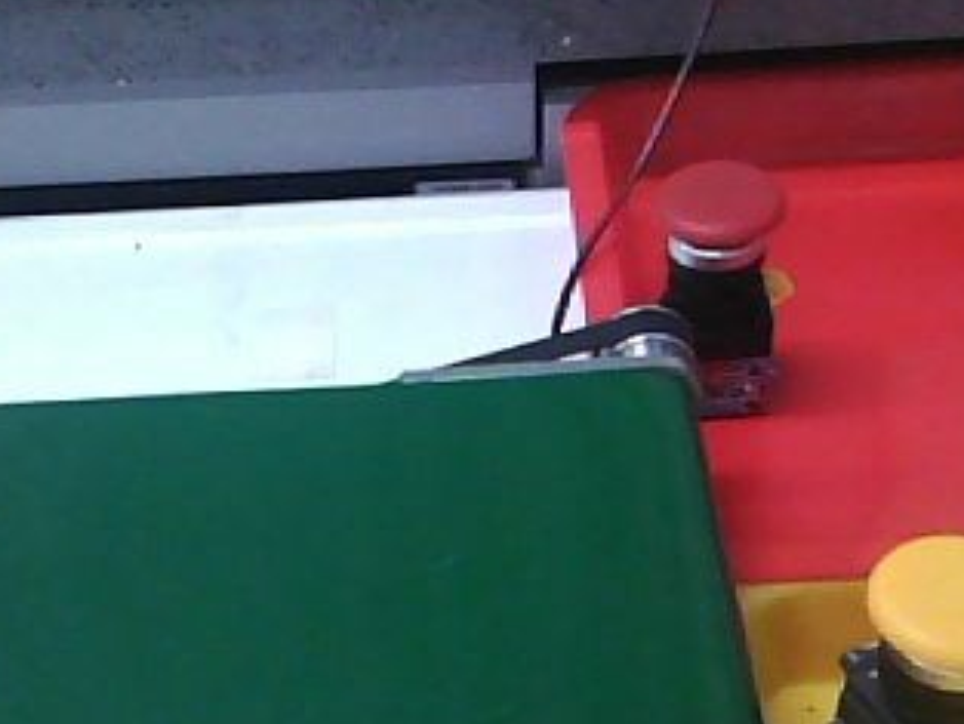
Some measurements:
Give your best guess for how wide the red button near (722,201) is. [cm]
~3.5 cm
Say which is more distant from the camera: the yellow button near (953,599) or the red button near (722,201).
the red button
